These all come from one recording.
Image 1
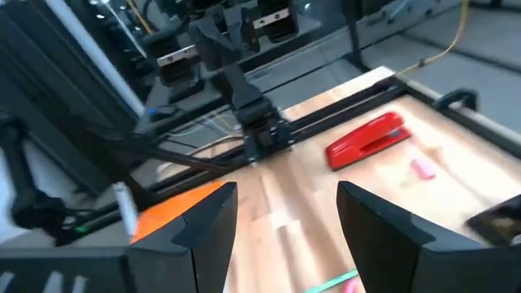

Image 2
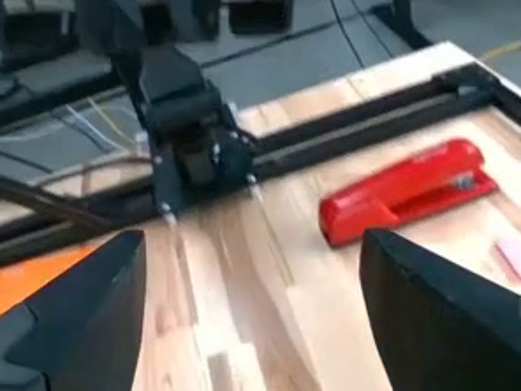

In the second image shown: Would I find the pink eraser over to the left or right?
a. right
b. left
a

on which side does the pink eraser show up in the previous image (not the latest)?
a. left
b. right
b

